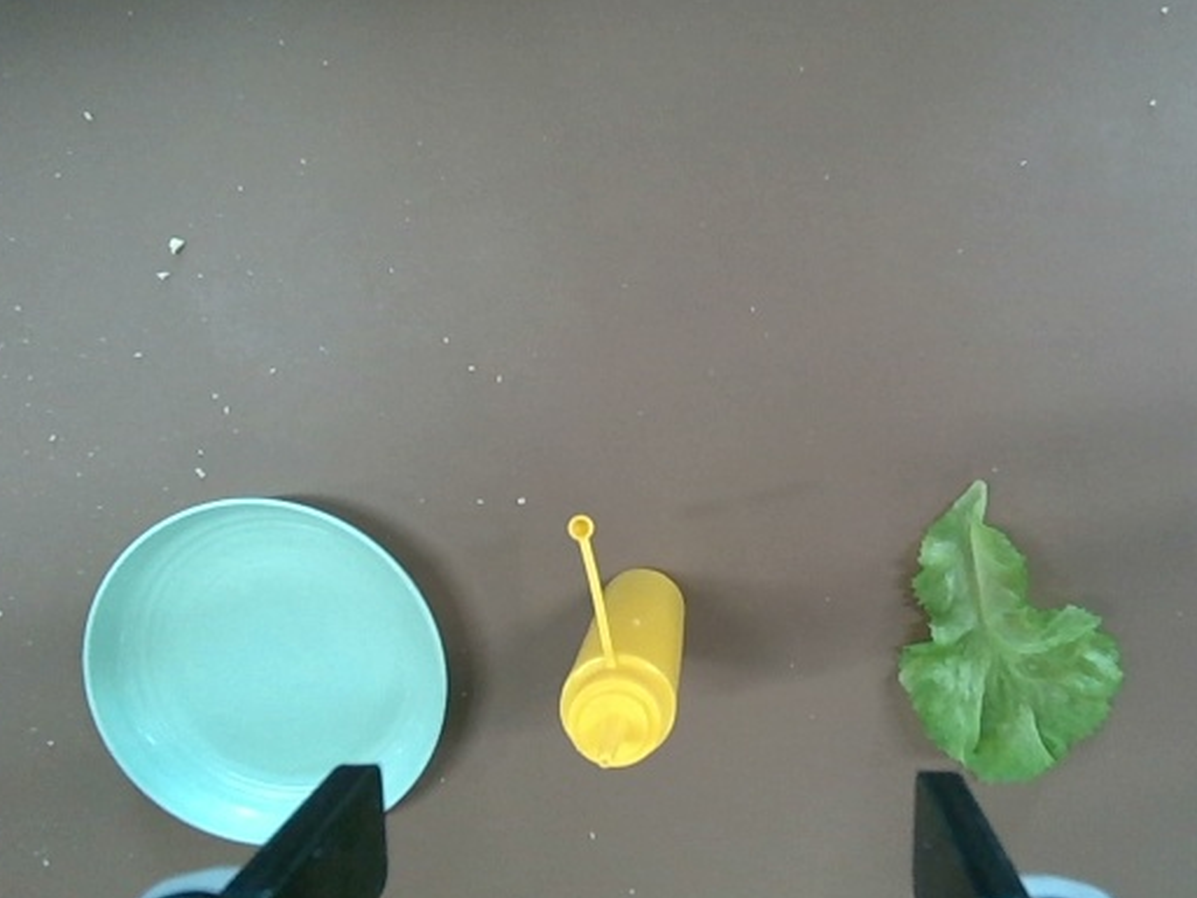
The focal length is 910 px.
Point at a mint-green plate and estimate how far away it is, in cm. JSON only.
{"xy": [262, 651], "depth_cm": 50.5}
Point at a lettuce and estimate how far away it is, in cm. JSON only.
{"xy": [1009, 682], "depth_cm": 49.9}
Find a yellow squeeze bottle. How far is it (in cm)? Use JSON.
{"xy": [621, 686], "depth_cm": 35.6}
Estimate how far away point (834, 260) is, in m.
0.48
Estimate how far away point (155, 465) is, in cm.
49.4
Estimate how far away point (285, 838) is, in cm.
12.4
